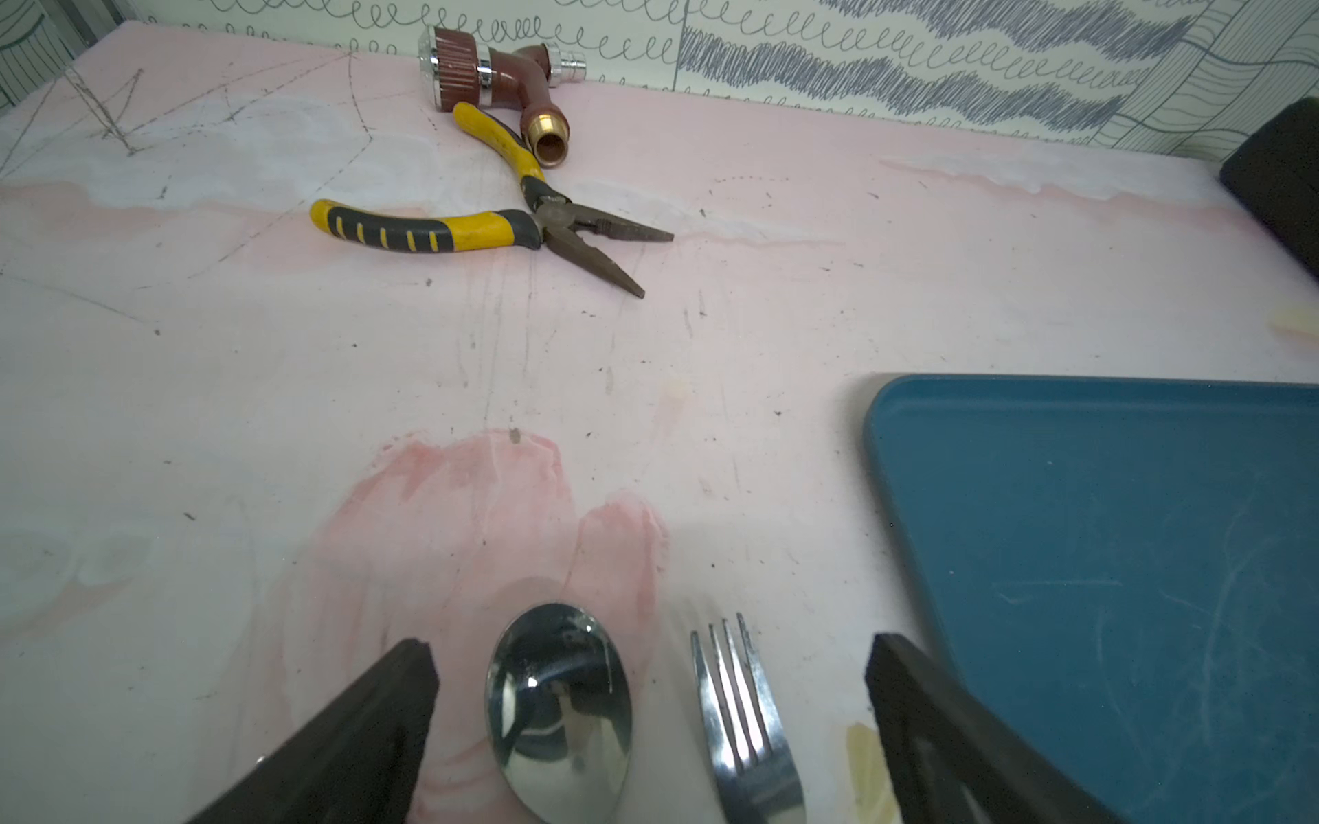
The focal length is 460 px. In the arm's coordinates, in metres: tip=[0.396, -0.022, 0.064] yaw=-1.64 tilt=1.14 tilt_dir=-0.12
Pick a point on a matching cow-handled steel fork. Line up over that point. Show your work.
Matching cow-handled steel fork: at (758, 782)
Spot straight below the gripper: (635, 700)
Error right in the picture ≈ 0.034 m
Error up in the picture ≈ -0.018 m
Picture right, in the arm's axes = (cos(yaw), sin(yaw)) = (cos(-1.64), sin(-1.64)) = (-0.069, -0.998)
Picture up, in the arm's axes = (-sin(yaw), cos(yaw)) = (0.998, -0.069)
Move = error right × picture right + error up × picture up = 0.034 × (-0.069, -0.998) + (-0.018) × (0.998, -0.069) = (-0.020, -0.033) m
Target = tip + move = (0.396, -0.022) + (-0.020, -0.033) = (0.376, -0.055) m
Length of the move = √((-0.020)² + (-0.033)²) = 0.039 m
Already lined up (within 0.02 m)? 0.039 ≥ 0.02, so no
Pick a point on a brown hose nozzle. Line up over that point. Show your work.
Brown hose nozzle: at (478, 75)
Spot straight below the gripper: (635, 700)
Error right in the picture ≈ -0.102 m
Error up in the picture ≈ 0.291 m
Picture right, in the arm's axes = (cos(yaw), sin(yaw)) = (cos(-1.64), sin(-1.64)) = (-0.069, -0.998)
Picture up, in the arm's axes = (-sin(yaw), cos(yaw)) = (0.998, -0.069)
Move = error right × picture right + error up × picture up = -0.102 × (-0.069, -0.998) + 0.291 × (0.998, -0.069) = (0.297, 0.082) m
Target = tip + move = (0.396, -0.022) + (0.297, 0.082) = (0.693, 0.060) m
Length of the move = √(0.297² + 0.082²) = 0.308 m
Already lined up (within 0.02 m)? 0.308 ≥ 0.02, so no
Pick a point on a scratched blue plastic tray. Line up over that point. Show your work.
Scratched blue plastic tray: at (1106, 513)
Spot straight below the gripper: (635, 700)
Error right in the picture ≈ 0.187 m
Error up in the picture ≈ 0.062 m
Picture right, in the arm's axes = (cos(yaw), sin(yaw)) = (cos(-1.64), sin(-1.64)) = (-0.069, -0.998)
Picture up, in the arm's axes = (-sin(yaw), cos(yaw)) = (0.998, -0.069)
Move = error right × picture right + error up × picture up = 0.187 × (-0.069, -0.998) + 0.062 × (0.998, -0.069) = (0.049, -0.191) m
Target = tip + move = (0.396, -0.022) + (0.049, -0.191) = (0.445, -0.213) m
Length of the move = √(0.049² + (-0.191)²) = 0.197 m
Already lined up (within 0.02 m)? 0.197 ≥ 0.02, so no
